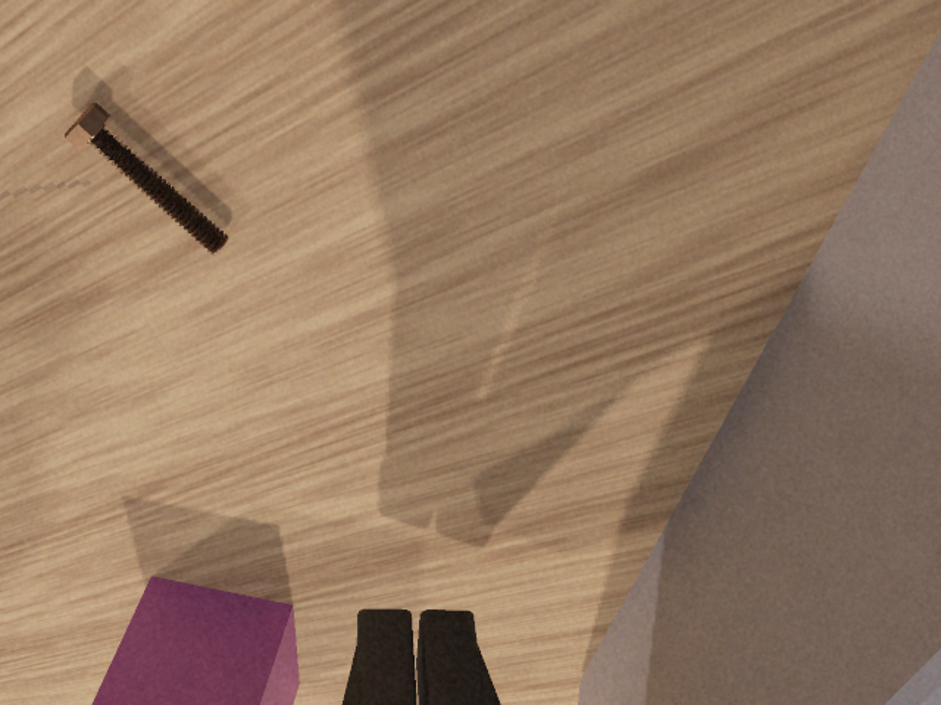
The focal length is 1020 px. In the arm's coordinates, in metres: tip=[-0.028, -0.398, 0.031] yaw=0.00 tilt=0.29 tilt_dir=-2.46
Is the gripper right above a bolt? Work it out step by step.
Bolt: pixel (144, 176)
Where the gripper would land: (431, 559)
Gap right in the image ≈ -0.035 m
Gap up in the image ≈ 0.062 m
Image right, in the arm's axes = (cos(yaw), sin(yaw)) = (cos(0.00), sin(0.00)) = (1.000, 0.000)
Image up, in the arm's axes = (-sin(yaw), cos(yaw)) = (0.000, 1.000)
Move = gap right · image right + gap up · image up = -0.035 · (1.000, 0.000) + 0.062 · (0.000, 1.000) = (-0.035, 0.062) m
New position = tip + move = (-0.028, -0.398) + (-0.035, 0.062) = (-0.063, -0.336) m
Length of the move = √((-0.035)² + 0.062²) = 0.071 m
Lined up (within 0.02 m)? 0.071 ≥ 0.02, so no
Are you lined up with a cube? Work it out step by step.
Cube: pixel (203, 649)
Where the gripper would land: (431, 559)
Gap right in the image ≈ -0.033 m
Gap up in the image ≈ -0.020 m
Image right, in the arm's axes = (cos(yaw), sin(yaw)) = (cos(0.00), sin(0.00)) = (1.000, 0.000)
Image up, in the arm's axes = (-sin(yaw), cos(yaw)) = (0.000, 1.000)
Move = gap right · image right + gap up · image up = -0.033 · (1.000, 0.000) + (-0.020) · (0.000, 1.000) = (-0.033, -0.020) m
New position = tip + move = (-0.028, -0.398) + (-0.033, -0.020) = (-0.061, -0.418) m
Length of the move = √((-0.033)² + (-0.020)²) = 0.039 m
Lined up (within 0.02 m)? 0.039 ≥ 0.02, so no
